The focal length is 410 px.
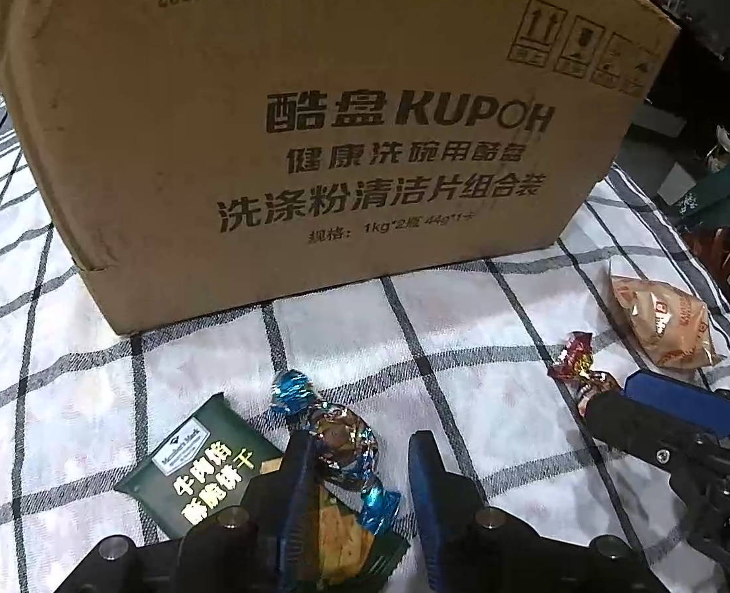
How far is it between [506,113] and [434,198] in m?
0.043

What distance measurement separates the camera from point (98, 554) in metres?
0.055

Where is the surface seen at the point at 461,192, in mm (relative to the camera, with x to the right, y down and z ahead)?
(38, -41, 152)

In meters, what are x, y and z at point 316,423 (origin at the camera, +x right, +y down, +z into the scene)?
(-0.016, 0.041, 0.125)

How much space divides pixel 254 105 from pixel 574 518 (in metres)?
0.179

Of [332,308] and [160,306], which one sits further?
[332,308]

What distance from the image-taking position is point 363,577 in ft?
0.338

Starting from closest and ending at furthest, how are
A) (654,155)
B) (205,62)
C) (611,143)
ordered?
(205,62)
(611,143)
(654,155)

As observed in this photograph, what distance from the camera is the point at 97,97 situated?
0.071 metres

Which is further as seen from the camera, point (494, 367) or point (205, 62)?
point (494, 367)

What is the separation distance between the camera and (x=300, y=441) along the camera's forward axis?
109mm

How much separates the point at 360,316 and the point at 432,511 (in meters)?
0.103

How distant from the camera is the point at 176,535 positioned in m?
0.098

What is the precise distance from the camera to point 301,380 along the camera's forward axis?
0.452 ft

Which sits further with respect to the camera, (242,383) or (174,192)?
(242,383)

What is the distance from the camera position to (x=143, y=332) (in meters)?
0.150

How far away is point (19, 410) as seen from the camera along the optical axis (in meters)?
0.118

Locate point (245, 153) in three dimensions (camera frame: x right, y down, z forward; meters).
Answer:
(-0.033, -0.040, 0.104)

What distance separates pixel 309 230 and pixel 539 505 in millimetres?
134

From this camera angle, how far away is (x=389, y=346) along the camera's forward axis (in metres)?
0.164

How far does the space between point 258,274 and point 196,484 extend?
7.9cm

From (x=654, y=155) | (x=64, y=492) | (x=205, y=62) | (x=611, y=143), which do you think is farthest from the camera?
(x=654, y=155)

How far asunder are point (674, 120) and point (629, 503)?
355.5 cm
